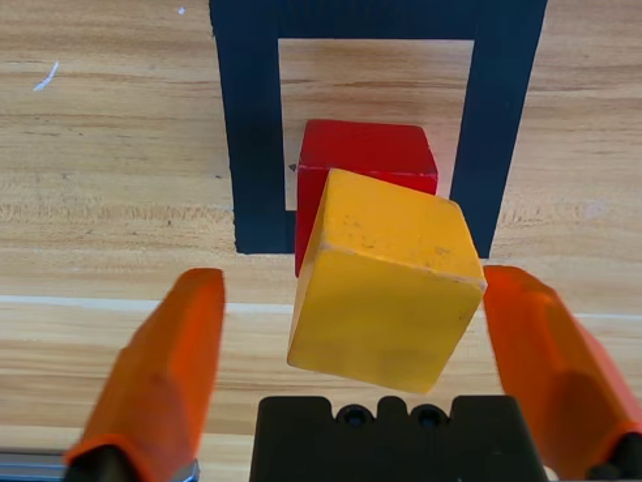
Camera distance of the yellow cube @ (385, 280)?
That's 11.4 centimeters.
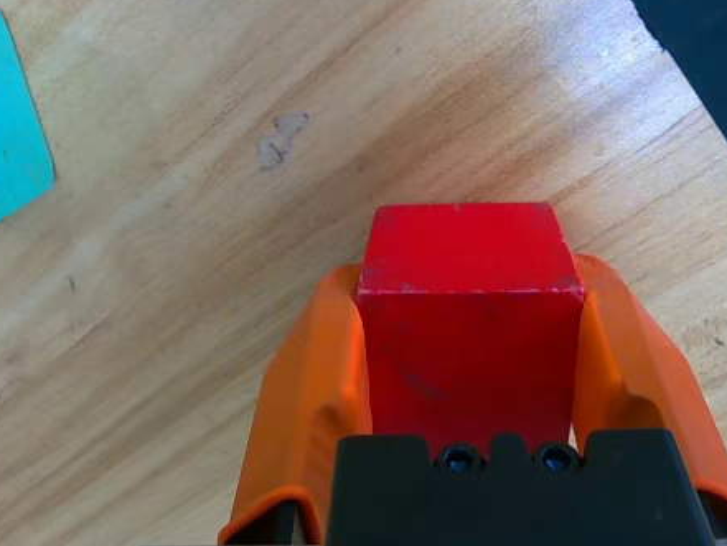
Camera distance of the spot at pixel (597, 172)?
That's 13.9 centimeters.
